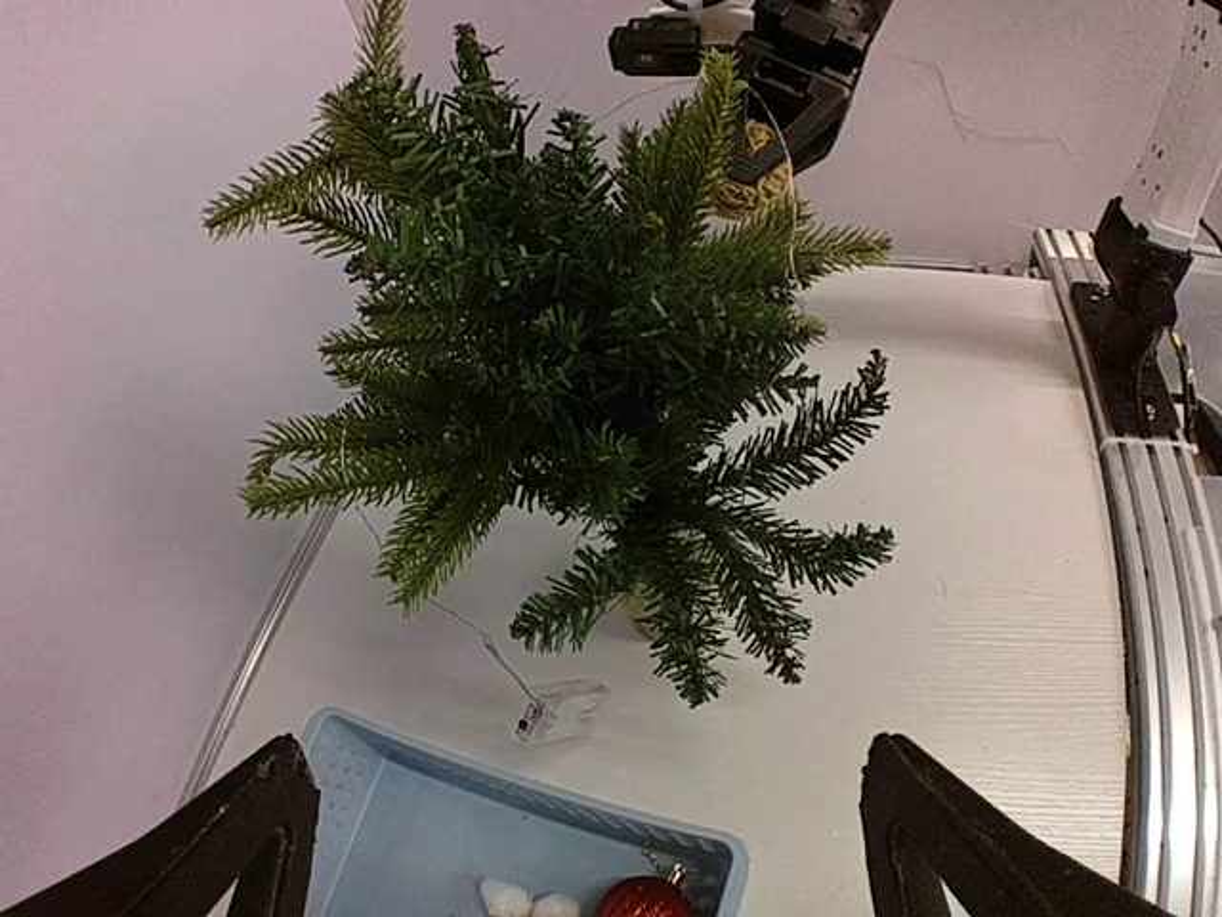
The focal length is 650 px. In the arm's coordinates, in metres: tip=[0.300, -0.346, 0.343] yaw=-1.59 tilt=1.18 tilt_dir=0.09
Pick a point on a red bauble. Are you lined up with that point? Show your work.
Red bauble: pixel (646, 896)
Where the gripper would land, going straight down: (720, 876)
Offset right in the picture ≈ -0.045 m
Offset up in the picture ≈ -0.007 m
Picture right, in the arm's axes = (cos(yaw), sin(yaw)) = (cos(-1.59), sin(-1.59)) = (-0.019, -1.000)
Picture up, in the arm's axes = (-sin(yaw), cos(yaw)) = (1.000, -0.019)
Move = offset right · picture right + offset up · picture up = -0.045 · (-0.019, -1.000) + (-0.007) · (1.000, -0.019) = (-0.006, 0.045) m
New position = tip + move = (0.300, -0.346) + (-0.006, 0.045) = (0.294, -0.301) m
Length of the move = √((-0.006)² + 0.045²) = 0.045 m
Lined up (within 0.02 m)? 0.045 ≥ 0.02, so no
